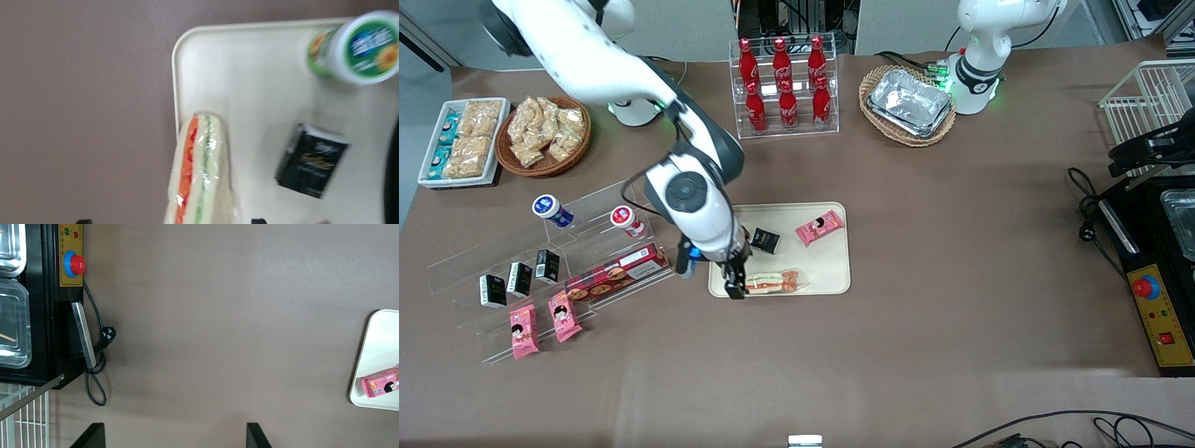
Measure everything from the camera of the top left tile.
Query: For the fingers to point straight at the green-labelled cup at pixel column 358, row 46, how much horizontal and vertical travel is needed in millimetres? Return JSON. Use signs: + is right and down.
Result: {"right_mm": 140, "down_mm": -111}
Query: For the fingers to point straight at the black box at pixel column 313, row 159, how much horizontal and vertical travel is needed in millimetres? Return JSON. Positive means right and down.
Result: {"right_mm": 140, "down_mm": -4}
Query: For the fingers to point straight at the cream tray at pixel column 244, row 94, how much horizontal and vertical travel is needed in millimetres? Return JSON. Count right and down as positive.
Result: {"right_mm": 69, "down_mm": -73}
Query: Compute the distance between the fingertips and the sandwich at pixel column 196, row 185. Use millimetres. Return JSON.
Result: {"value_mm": 132}
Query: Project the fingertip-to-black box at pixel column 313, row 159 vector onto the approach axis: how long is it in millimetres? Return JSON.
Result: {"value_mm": 137}
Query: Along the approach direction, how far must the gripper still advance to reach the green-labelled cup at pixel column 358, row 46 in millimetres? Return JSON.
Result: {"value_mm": 69}
